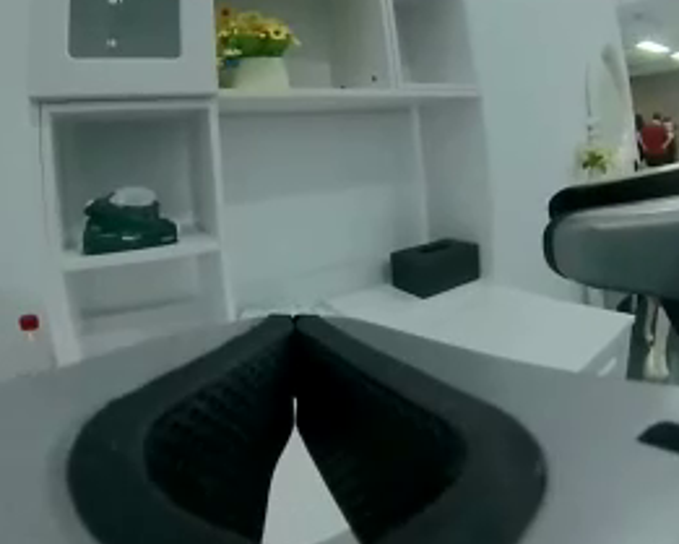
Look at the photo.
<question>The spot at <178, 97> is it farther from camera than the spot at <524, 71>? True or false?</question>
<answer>false</answer>
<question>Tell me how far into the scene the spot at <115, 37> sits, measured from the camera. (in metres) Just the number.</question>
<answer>0.46</answer>
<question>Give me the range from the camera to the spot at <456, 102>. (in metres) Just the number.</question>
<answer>0.99</answer>
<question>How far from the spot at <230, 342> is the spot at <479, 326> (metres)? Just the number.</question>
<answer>0.84</answer>
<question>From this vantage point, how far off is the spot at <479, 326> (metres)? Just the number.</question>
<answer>0.87</answer>
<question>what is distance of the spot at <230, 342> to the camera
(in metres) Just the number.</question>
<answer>0.10</answer>
